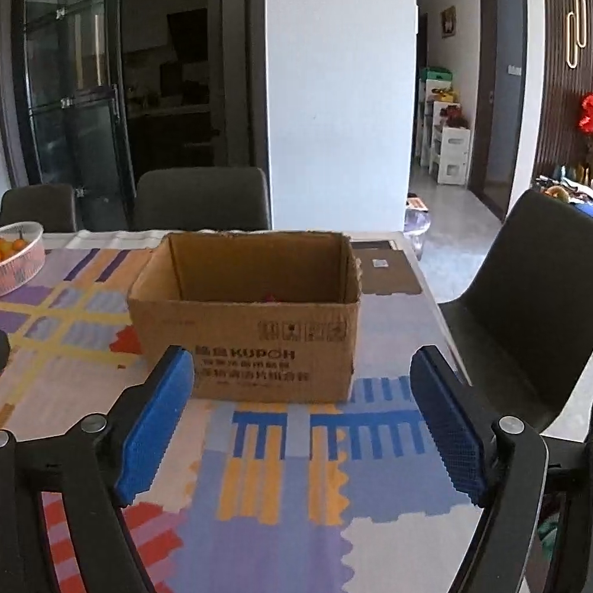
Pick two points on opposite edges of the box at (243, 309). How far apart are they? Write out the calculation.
Physical span ≈ 20.3 cm
Edge pixels: (242, 400), (245, 234)
Span in the image = √((245 − 242)² + (400 − 234)²) = 166 px
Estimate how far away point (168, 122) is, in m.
3.37
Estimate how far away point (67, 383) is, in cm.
40.2
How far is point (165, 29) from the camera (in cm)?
301.0
